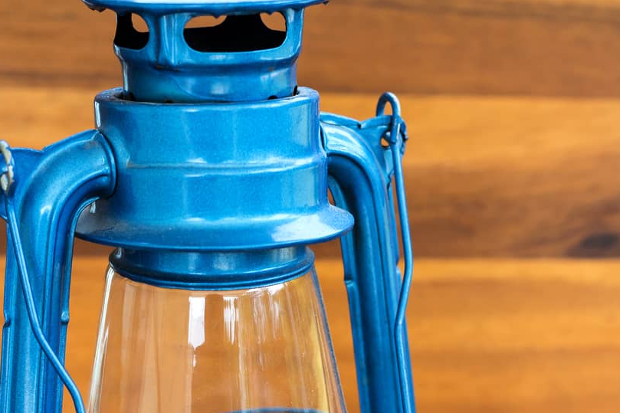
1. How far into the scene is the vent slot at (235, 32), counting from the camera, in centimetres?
55.8 cm
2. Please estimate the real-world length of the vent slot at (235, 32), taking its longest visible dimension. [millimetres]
26 mm
